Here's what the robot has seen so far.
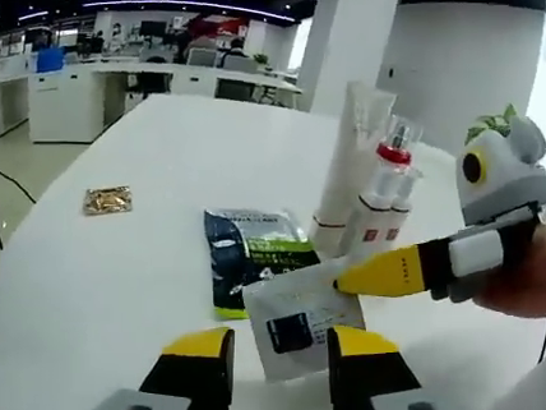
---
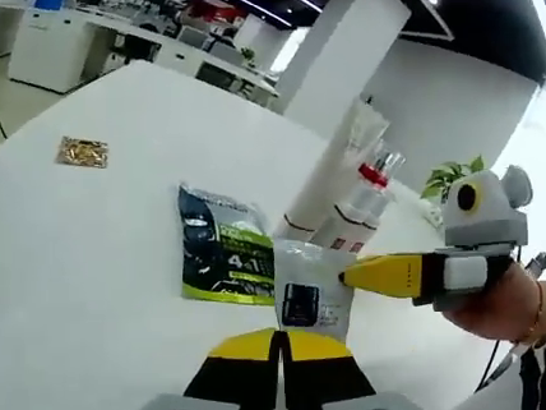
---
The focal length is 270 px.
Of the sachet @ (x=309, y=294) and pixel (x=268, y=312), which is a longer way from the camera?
pixel (x=268, y=312)
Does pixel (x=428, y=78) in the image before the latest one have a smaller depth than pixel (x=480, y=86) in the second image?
No.
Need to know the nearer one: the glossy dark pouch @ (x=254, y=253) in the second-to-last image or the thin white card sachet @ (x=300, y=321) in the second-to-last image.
thin white card sachet
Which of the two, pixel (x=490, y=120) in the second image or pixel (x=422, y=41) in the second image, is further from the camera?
pixel (x=422, y=41) in the second image
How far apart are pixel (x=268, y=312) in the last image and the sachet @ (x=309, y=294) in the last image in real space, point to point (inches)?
3.9
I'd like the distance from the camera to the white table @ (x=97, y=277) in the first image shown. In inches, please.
7.7
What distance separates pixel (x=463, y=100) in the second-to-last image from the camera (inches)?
78.2
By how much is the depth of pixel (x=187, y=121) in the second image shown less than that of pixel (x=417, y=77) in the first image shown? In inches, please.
80.3
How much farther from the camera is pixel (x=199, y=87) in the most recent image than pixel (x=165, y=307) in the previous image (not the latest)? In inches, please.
25.5
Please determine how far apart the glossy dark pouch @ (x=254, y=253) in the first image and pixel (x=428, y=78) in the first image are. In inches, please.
123.0
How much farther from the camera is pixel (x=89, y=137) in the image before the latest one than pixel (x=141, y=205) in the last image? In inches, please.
71.1
